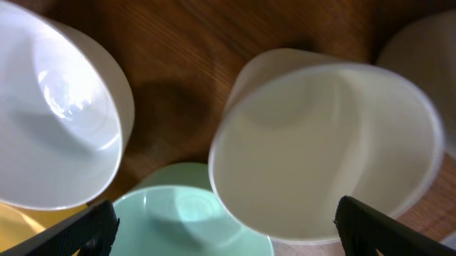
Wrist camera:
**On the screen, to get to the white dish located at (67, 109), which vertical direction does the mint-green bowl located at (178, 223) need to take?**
up

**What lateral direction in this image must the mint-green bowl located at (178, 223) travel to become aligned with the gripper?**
right

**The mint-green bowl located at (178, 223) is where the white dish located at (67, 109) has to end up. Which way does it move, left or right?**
right

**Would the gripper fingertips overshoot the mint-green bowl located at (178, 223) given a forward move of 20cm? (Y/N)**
Y

